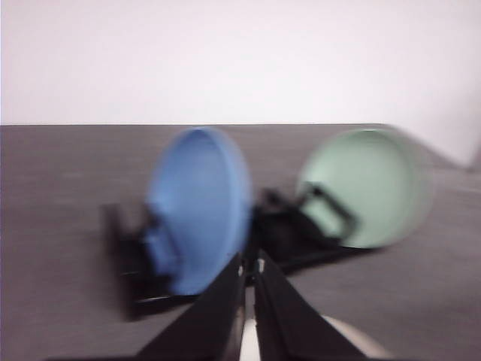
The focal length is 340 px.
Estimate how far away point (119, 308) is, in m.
0.396
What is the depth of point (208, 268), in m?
0.373
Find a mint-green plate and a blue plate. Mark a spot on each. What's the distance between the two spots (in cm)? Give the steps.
Mint-green plate: pixel (370, 168), depth ≈ 56.6 cm
Blue plate: pixel (199, 197), depth ≈ 43.6 cm
Offset in the image plane ≈ 26.7 cm
Depth offset = 56.6 − 43.6 = 13.0 cm
Total distance = √(offset in the image plane² + depth offset²) = √(26.7² + 13.0²) = 29.7 cm
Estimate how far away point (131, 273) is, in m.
0.349
